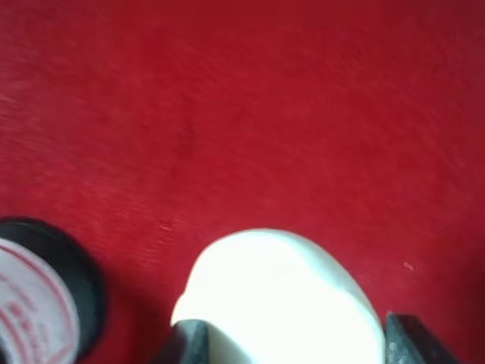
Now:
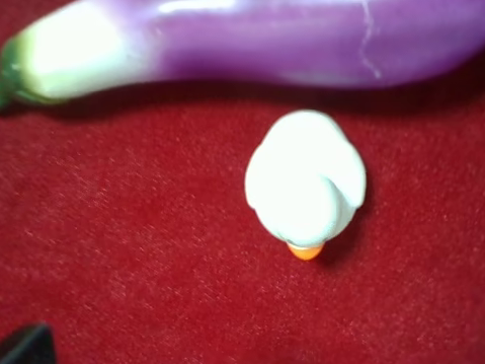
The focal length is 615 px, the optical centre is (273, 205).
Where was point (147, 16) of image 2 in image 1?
out of view
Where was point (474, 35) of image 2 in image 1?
out of view
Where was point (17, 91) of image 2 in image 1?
out of view
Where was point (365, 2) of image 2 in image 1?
out of view
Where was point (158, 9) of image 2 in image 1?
out of view
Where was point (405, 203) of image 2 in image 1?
out of view
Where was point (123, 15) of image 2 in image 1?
out of view
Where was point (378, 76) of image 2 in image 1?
out of view
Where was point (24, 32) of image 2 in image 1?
out of view
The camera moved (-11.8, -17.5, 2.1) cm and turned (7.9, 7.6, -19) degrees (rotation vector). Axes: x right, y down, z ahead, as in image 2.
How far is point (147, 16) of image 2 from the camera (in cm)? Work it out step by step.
Same point in image 1: out of view, so can't triangulate
Depth ≈ 20.9 cm
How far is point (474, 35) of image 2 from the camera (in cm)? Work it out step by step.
Same point in image 1: out of view, so can't triangulate
Depth ≈ 19.8 cm
